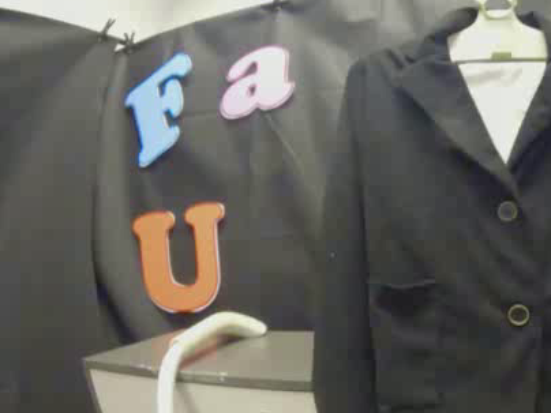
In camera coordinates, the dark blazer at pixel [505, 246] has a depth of 41.5 centimeters.
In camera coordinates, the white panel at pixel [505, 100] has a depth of 47.4 centimeters.
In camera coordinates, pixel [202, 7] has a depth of 126.8 centimeters.
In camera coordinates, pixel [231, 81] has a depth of 114.5 centimeters.
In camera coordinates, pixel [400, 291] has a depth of 44.5 centimeters.
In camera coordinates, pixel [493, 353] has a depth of 38.7 centimeters.
